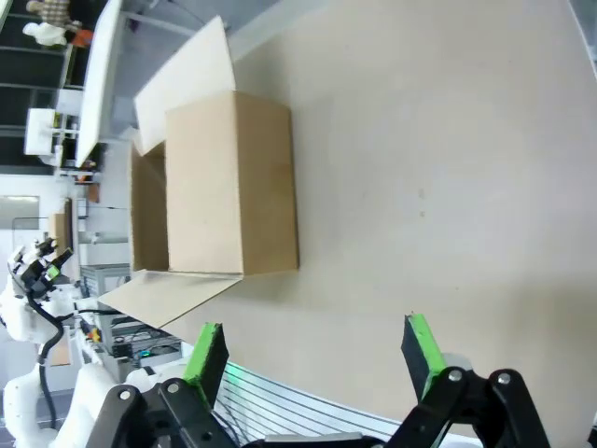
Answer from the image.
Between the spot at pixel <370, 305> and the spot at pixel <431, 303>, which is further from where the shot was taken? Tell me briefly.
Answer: The more distant is the spot at pixel <370, 305>.
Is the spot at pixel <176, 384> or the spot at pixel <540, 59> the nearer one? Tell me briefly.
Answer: The spot at pixel <176, 384> is closer.
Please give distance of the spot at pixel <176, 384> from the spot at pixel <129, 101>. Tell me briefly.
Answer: Approximately 435.7cm.
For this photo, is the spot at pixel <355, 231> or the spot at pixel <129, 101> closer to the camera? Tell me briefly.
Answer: the spot at pixel <355, 231>
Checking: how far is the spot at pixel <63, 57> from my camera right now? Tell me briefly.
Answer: The spot at pixel <63, 57> sits about 498.8cm away.
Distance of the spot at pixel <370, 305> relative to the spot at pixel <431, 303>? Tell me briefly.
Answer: Estimated: 8.1cm.
